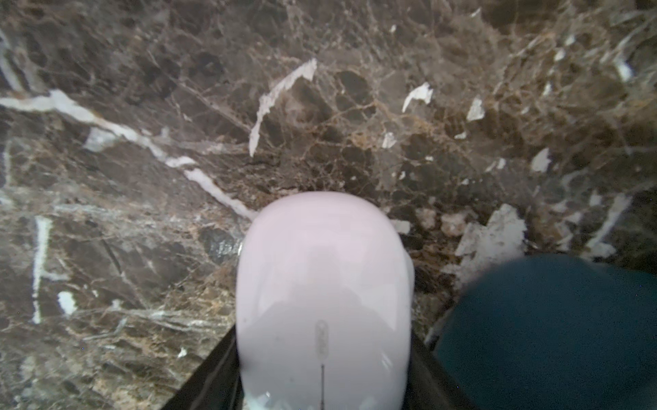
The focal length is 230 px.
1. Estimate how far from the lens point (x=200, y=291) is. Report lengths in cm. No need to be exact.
11cm
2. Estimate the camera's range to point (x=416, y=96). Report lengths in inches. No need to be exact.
4in
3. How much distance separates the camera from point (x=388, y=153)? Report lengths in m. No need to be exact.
0.10m
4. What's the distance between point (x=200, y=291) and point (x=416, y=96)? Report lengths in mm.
127mm
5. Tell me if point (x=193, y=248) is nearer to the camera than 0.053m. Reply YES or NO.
NO
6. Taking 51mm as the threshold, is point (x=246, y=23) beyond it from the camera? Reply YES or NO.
YES
